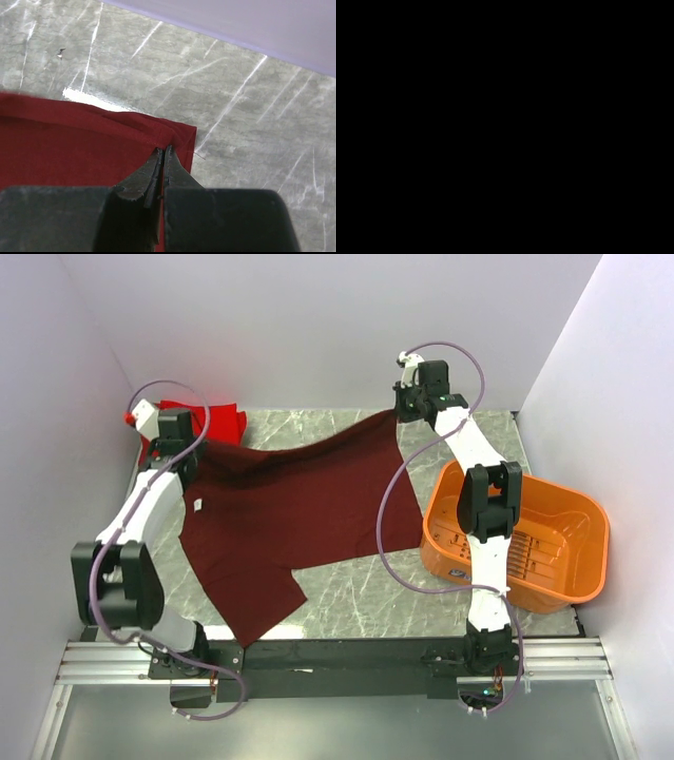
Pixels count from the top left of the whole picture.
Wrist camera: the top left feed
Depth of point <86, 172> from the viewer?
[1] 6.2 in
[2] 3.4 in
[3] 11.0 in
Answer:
[3]
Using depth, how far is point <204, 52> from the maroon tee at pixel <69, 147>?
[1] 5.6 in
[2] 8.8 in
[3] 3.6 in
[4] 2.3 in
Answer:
[2]
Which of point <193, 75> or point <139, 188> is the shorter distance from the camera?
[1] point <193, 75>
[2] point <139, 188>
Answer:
[2]
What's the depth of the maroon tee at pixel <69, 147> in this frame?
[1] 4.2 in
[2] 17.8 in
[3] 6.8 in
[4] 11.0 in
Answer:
[4]
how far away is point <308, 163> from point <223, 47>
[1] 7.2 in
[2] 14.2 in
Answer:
[1]
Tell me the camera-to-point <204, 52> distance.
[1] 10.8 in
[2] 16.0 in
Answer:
[1]
